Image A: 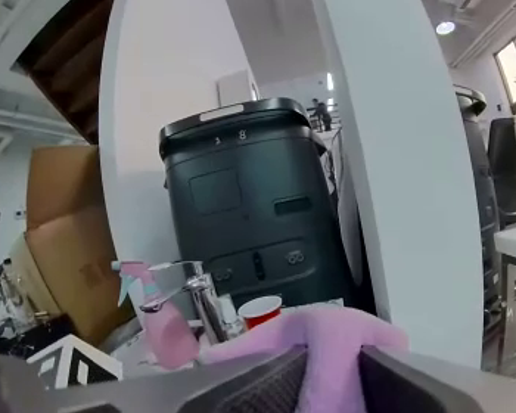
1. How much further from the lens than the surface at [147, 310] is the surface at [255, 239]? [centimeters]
around 39.1 cm
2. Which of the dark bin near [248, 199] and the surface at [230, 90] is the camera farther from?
the surface at [230, 90]
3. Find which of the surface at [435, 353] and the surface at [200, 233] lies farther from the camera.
the surface at [200, 233]
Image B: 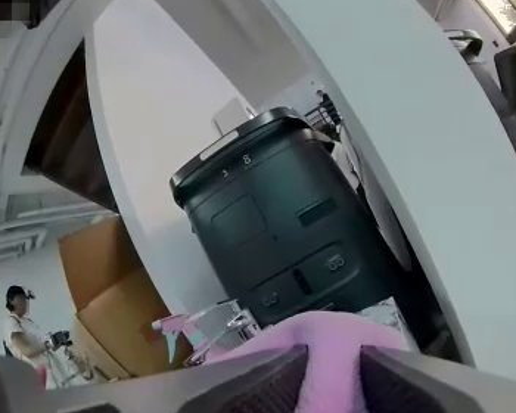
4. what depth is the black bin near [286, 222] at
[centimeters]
around 63.1 cm
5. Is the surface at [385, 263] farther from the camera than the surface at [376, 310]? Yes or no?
yes
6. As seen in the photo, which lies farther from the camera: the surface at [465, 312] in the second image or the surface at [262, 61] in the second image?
the surface at [262, 61] in the second image
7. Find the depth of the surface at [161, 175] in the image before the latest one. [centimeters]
around 99.6 cm
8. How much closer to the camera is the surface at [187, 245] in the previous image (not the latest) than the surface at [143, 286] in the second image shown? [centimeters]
18.0 cm
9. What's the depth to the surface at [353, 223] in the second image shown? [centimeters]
around 59.8 cm
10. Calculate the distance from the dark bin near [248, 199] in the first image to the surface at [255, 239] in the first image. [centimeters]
around 11.8 cm
